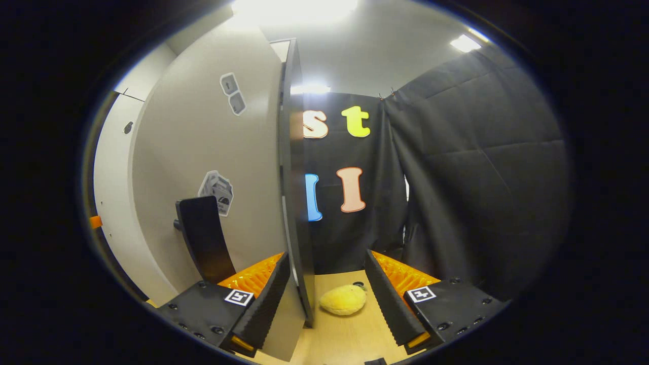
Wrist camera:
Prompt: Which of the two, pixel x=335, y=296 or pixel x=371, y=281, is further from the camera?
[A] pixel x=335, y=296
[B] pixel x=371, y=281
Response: A

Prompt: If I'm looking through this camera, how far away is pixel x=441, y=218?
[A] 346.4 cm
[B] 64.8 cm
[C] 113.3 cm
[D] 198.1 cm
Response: B

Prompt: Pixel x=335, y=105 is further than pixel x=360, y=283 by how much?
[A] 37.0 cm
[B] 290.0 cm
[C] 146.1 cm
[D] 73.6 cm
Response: A

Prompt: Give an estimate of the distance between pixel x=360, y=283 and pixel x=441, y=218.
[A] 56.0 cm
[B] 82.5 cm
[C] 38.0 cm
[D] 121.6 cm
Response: A

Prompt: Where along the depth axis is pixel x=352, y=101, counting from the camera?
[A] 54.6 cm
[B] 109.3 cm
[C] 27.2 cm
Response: B

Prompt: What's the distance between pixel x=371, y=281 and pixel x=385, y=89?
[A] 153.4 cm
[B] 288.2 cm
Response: A

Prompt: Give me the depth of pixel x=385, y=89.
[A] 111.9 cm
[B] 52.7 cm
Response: A

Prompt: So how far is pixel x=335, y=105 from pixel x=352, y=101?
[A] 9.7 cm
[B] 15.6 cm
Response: B

